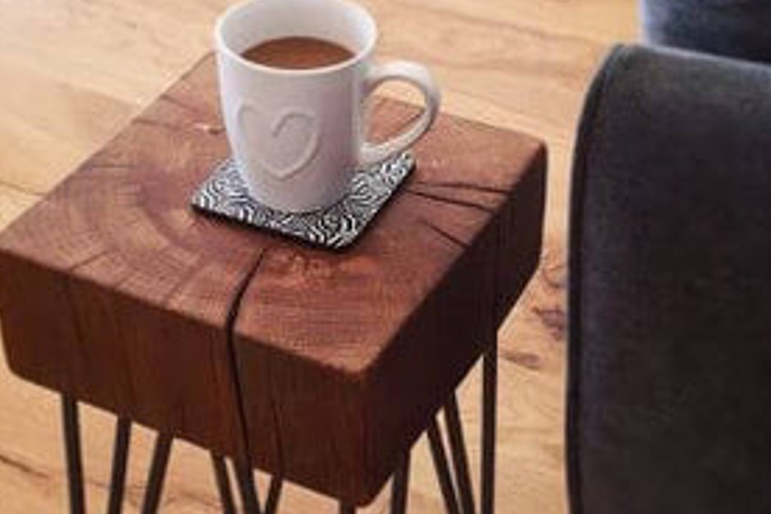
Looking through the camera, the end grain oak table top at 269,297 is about 1.40 metres away.
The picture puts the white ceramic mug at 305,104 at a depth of 1.40 metres.
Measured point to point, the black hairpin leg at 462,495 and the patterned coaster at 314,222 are 0.28 metres apart.
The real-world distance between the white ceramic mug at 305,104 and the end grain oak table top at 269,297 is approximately 0.10 metres.
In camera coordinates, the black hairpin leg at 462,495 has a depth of 1.66 metres.
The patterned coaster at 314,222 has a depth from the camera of 1.45 metres.
